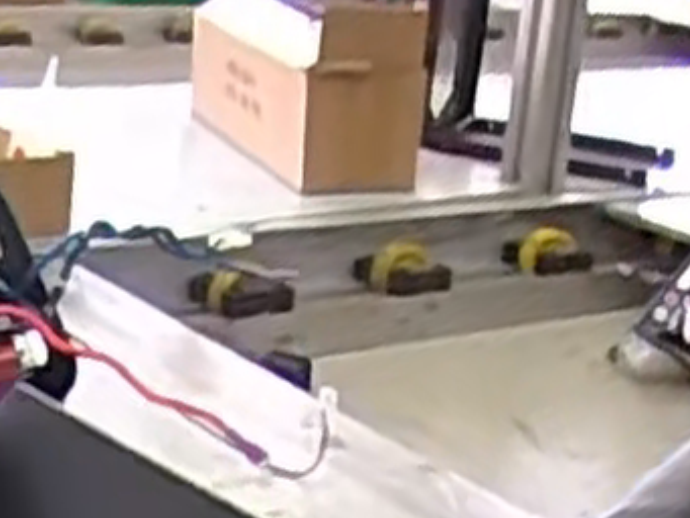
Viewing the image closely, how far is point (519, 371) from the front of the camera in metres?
1.225

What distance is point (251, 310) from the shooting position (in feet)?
3.623

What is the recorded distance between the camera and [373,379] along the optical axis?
1.148 meters

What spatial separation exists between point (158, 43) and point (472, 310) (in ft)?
4.192

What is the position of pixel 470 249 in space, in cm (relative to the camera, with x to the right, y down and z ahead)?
(9.8, -0.7, 125.7)

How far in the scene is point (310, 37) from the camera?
130.9 cm

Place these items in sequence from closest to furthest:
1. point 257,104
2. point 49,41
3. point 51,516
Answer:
point 51,516
point 257,104
point 49,41

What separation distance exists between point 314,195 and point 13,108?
378 mm

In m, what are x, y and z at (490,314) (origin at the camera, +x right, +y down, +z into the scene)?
(0.112, 0.043, 1.236)

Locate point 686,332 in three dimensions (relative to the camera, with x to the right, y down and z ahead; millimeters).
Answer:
(244, 53, 1152)

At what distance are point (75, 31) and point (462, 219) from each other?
1120 mm

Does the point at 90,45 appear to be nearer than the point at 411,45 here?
No

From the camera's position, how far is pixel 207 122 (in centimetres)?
149.6

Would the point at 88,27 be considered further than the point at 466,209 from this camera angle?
Yes

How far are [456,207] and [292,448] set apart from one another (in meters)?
0.552

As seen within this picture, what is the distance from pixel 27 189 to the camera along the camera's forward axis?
1053 mm

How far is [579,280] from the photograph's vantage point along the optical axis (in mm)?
1295

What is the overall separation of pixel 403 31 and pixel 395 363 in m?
0.280

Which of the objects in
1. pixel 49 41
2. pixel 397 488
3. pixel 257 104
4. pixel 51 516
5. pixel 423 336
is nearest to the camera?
pixel 51 516

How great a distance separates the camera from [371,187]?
1.279 m

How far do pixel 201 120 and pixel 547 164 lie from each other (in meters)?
0.330

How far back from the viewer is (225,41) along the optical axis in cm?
140.7

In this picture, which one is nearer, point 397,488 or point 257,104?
point 397,488
